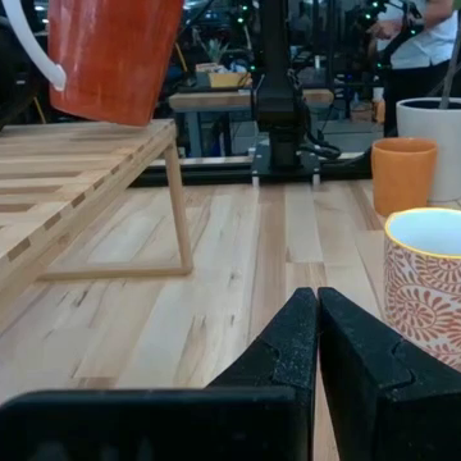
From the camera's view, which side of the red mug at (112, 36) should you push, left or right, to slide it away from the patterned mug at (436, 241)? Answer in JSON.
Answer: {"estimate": "right"}
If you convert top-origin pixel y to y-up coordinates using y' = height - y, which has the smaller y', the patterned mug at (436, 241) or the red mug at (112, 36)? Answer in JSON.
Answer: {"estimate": "the patterned mug"}
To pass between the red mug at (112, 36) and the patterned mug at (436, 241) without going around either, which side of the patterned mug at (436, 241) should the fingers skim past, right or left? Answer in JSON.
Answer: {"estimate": "left"}
